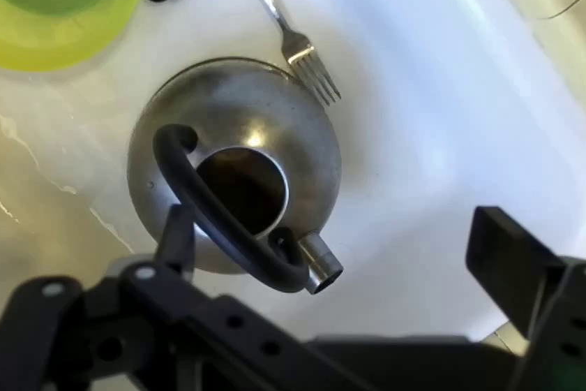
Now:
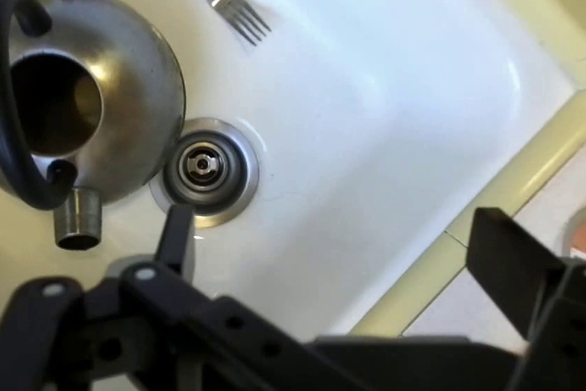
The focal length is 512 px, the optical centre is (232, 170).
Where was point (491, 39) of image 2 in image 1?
[574, 162]
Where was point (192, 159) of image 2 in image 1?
hidden
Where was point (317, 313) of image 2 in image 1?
hidden
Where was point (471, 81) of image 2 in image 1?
[543, 191]
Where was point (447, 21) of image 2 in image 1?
[533, 134]
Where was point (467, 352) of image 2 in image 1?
on the gripper
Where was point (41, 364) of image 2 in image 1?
on the gripper
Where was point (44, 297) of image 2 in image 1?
on the gripper
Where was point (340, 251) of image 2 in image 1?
[372, 305]
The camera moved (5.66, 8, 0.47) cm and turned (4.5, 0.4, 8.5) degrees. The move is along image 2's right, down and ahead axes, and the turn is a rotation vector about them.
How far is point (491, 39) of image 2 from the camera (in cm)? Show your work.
Match in image 1: (574, 162)
Lens distortion: small
Corrected for the turn = (574, 162) rotated by (-4.5, -0.4, -8.5) degrees = (566, 152)
Disparity in y = 152 - 39 = 113 px
Pixels from centre = 152 - 170 = -18 px
Depth = (focal length * move down - pixels from centre * move ahead) / disparity = (512 * 8 - (-18) * 0.47) / 113 = (4096 - (-8.46)) / 113 = 4104.46 / 113 = 36.3 cm
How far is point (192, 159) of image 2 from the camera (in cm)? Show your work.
Match in image 1: hidden, so can't triangulate
Estimated depth ~ 49.3 cm
